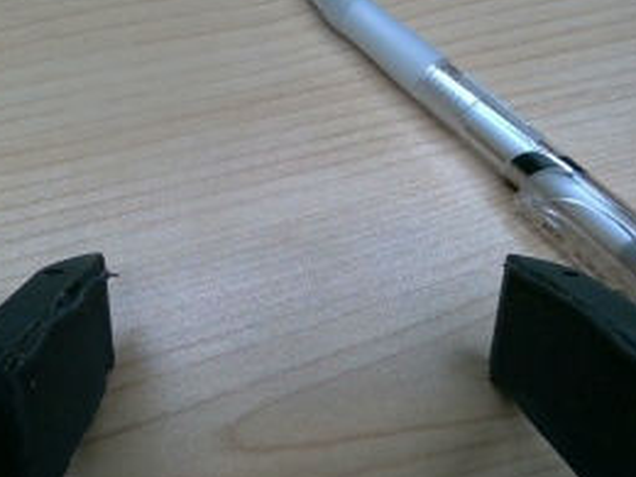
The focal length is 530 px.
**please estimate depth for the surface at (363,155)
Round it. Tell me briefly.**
Looks like 13 centimeters.

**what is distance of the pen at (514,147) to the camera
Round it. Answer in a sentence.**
It's 13 centimeters away.

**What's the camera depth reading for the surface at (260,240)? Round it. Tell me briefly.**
12 centimeters, roughly.

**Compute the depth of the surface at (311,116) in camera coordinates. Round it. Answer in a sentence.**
It's about 14 centimeters away.

